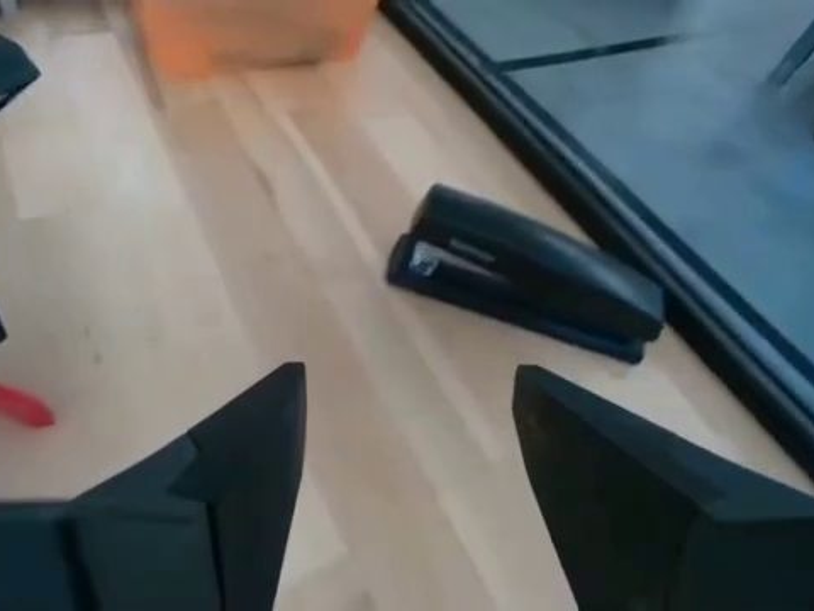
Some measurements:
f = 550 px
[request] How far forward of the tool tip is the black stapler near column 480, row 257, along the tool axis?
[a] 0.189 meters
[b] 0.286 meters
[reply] a
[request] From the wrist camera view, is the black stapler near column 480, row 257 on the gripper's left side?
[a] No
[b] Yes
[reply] a
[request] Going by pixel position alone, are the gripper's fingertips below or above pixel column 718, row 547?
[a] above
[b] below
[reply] a
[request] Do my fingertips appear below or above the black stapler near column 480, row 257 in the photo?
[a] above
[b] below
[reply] b
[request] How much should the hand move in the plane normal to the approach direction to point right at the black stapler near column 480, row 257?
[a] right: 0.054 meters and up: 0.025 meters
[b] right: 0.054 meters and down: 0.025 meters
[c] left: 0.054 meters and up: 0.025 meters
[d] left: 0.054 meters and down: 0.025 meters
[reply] b
